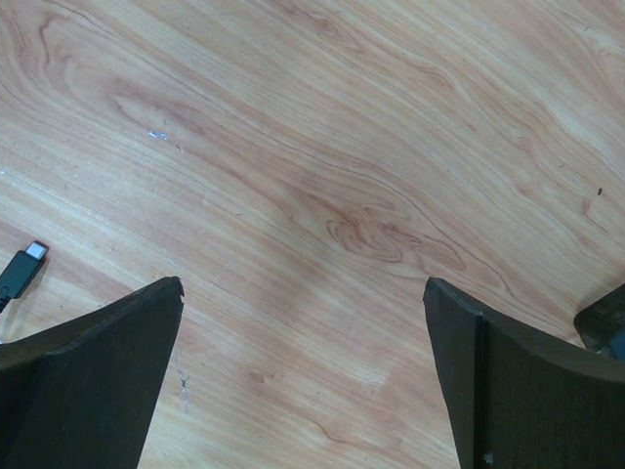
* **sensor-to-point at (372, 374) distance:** 24.7 centimetres
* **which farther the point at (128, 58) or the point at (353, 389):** The point at (353, 389)
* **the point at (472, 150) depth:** 22.4 centimetres
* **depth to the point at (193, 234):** 22.4 centimetres
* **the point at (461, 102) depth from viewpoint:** 21.9 centimetres
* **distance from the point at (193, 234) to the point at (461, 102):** 15.8 centimetres
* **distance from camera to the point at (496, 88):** 21.8 centimetres
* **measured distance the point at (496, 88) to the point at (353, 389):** 18.6 centimetres
